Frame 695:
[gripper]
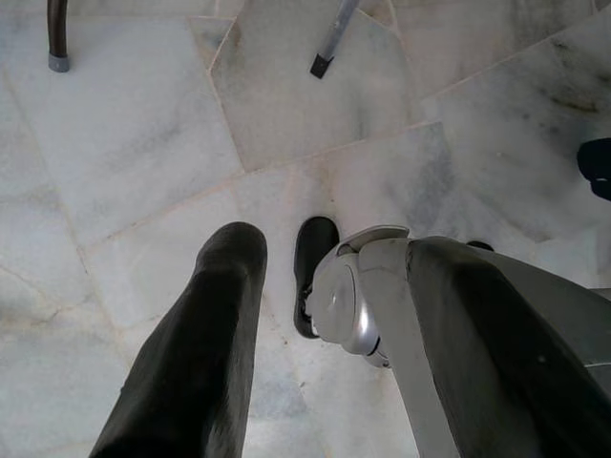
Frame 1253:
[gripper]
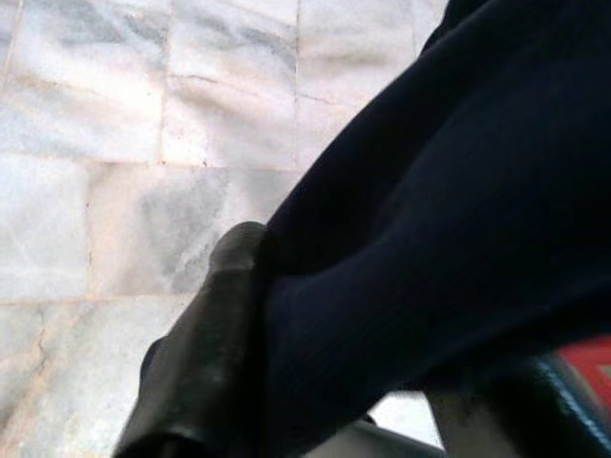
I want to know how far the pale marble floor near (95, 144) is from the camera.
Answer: 72.4 cm
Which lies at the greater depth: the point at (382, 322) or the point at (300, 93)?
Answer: the point at (300, 93)
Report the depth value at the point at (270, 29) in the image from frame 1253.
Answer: 91.4 cm
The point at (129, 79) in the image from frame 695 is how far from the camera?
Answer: 60.2 cm
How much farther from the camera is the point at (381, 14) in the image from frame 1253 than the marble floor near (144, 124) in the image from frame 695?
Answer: 41.8 cm
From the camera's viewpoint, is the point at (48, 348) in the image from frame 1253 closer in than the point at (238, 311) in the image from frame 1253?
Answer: no
